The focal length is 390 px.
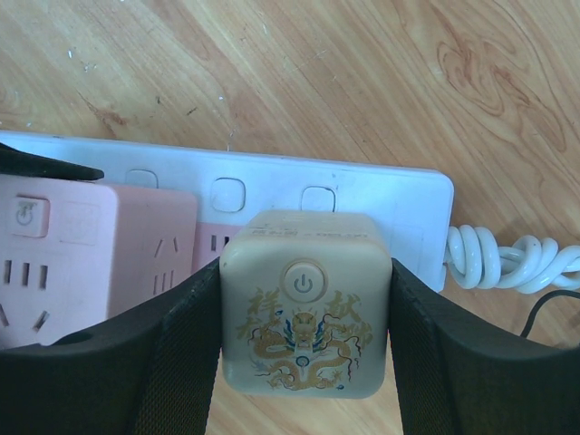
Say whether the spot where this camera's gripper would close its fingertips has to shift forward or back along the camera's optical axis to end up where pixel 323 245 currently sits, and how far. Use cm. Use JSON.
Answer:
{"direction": "back", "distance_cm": 2.9}

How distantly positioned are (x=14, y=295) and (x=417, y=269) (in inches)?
5.95

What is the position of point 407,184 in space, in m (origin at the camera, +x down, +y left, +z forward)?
(-0.015, -0.052, 0.168)

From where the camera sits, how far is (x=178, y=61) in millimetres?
205

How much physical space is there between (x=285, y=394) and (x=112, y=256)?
0.234 feet

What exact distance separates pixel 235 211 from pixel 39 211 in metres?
0.076

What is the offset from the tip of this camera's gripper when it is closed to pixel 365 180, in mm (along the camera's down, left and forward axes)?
(-35, -27, 22)

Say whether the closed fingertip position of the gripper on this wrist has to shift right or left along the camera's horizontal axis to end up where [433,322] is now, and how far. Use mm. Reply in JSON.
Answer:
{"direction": "right", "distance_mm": 24}

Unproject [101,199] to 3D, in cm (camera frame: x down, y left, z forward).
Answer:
(-0.6, 5.9, 12.7)

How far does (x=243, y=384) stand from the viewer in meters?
0.131

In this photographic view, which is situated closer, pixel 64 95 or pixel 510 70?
pixel 510 70

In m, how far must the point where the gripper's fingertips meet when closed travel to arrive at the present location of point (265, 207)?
0.043

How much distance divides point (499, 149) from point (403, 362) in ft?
0.444

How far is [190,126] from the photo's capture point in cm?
21.1

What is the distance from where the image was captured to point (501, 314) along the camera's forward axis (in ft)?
0.680

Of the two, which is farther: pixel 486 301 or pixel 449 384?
pixel 486 301

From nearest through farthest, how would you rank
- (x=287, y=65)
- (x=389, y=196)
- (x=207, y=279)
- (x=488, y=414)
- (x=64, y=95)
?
(x=488, y=414) < (x=207, y=279) < (x=389, y=196) < (x=287, y=65) < (x=64, y=95)

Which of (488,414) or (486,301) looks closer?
(488,414)

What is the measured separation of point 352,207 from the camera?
0.174 metres

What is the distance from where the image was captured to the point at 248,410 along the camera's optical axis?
243 mm

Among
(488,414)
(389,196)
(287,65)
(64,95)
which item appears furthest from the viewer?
(64,95)

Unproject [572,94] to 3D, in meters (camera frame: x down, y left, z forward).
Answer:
(-0.061, -0.139, 0.179)

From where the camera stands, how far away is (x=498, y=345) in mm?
65

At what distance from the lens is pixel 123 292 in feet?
0.439

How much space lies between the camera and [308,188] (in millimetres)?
176

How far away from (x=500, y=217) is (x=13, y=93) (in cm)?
27.0

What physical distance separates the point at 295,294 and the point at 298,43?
132 millimetres
